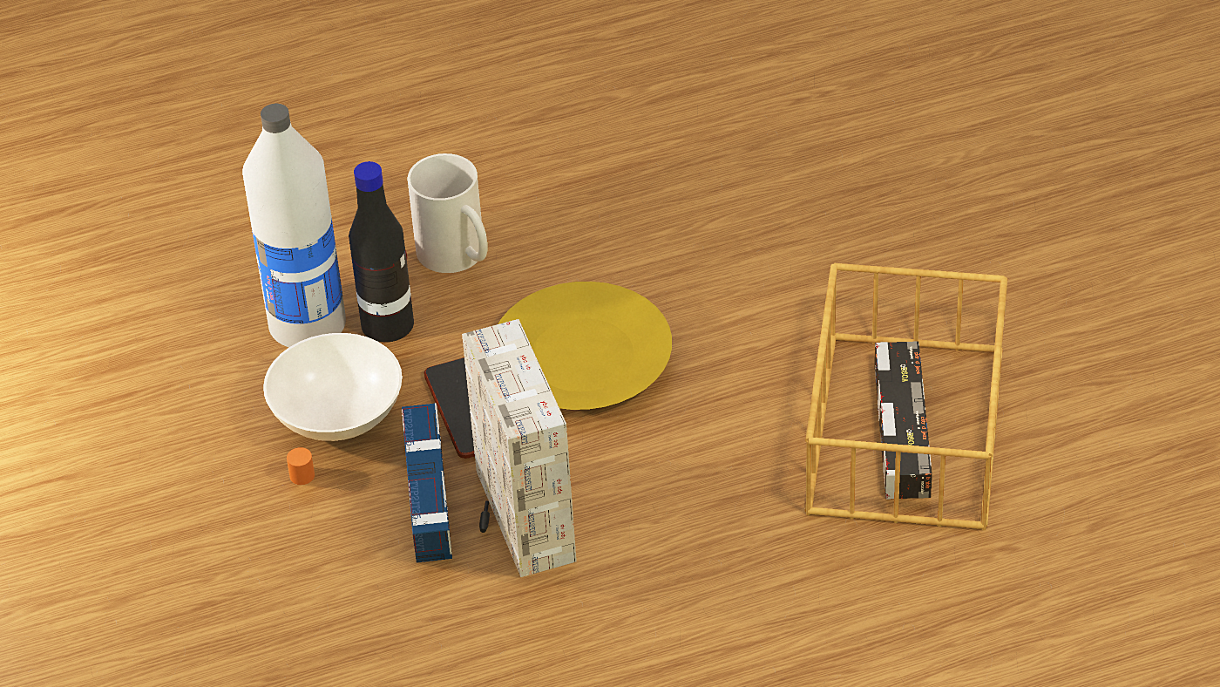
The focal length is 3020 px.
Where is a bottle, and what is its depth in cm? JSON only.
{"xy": [379, 261], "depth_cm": 330.3}
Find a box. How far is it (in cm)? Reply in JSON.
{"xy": [520, 447], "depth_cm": 300.3}
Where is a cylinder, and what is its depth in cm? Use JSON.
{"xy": [301, 465], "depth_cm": 322.1}
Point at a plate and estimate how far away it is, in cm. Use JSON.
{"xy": [594, 341], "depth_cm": 337.3}
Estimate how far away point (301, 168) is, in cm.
322.4
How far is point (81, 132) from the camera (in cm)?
366.9
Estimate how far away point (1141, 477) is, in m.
3.201
